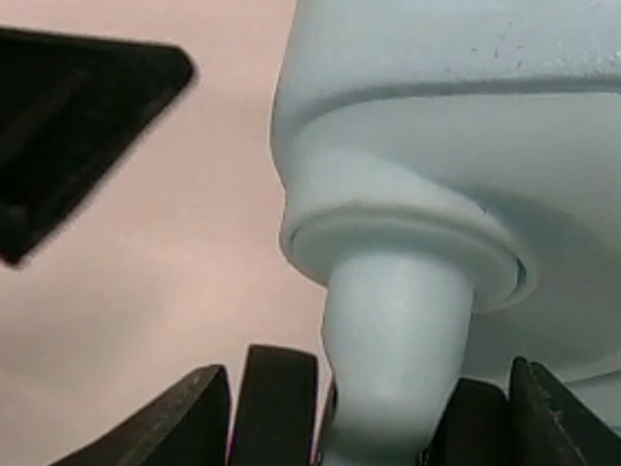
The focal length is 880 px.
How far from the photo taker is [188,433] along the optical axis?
0.401 ft

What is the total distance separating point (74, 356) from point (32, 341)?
0.030 meters

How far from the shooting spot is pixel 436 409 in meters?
0.131

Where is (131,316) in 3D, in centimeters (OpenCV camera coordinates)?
(-8.8, 4.2, 43.7)

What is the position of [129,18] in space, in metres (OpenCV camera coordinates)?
(-0.110, -0.131, 0.548)

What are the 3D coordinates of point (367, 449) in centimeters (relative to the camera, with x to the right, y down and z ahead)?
(0.9, 3.3, 13.1)

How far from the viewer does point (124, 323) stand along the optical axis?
1.433 feet

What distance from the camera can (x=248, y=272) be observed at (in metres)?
0.422

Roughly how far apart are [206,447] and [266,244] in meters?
0.296

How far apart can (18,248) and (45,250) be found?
23.8 cm

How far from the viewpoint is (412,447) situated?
0.429 ft

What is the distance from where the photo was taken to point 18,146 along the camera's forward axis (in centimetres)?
24.7

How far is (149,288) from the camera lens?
0.441 m

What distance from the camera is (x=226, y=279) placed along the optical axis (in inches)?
16.75

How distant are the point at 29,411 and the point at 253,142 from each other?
0.175 meters

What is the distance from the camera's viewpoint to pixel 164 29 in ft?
1.738
